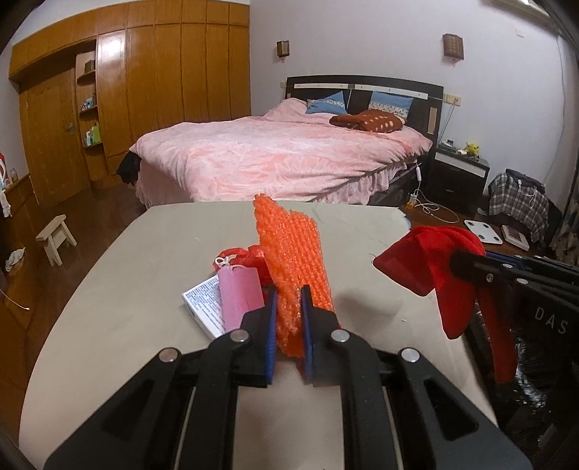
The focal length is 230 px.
nearer the camera, the nightstand located at <459, 175> or the red plastic bag located at <249, 253>	The red plastic bag.
farther item, the grey table located at <137, 290> vs the wooden wardrobe located at <156, 78>	The wooden wardrobe.
the pink tag located at <238, 295> depth (from camera)	7.8 inches.
distance camera to the point at <194, 201>	22.7 inches.
the white printed box located at <205, 302> depth estimate	8.6 inches.
